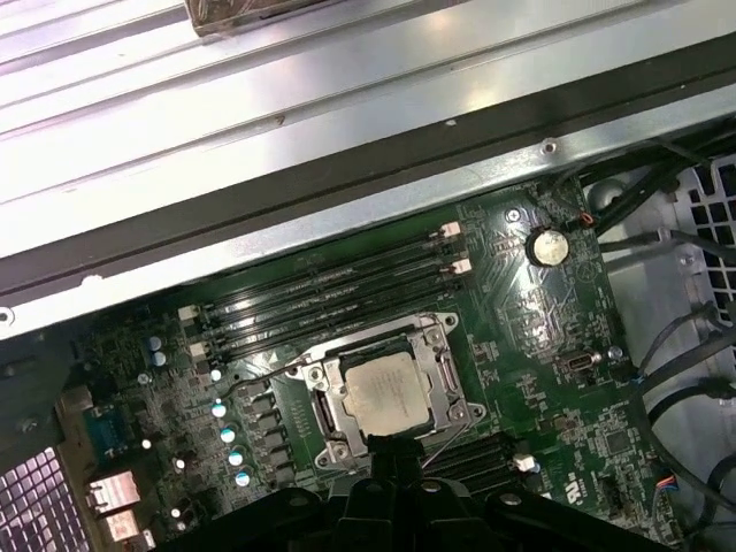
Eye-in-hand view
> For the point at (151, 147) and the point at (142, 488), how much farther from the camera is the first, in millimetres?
That's about 41 millimetres.
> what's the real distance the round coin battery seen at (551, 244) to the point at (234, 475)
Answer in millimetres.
Around 228 millimetres.
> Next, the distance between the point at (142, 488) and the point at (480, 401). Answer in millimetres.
My estimate is 193 millimetres.
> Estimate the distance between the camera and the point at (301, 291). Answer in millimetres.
Maybe 261 millimetres.
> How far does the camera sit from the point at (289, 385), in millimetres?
It's about 264 millimetres away.
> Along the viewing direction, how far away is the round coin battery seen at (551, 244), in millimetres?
Close to 260 millimetres.
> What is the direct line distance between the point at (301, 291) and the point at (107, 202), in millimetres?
It comes to 139 millimetres.
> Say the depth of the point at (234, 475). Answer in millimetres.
It's about 265 millimetres away.
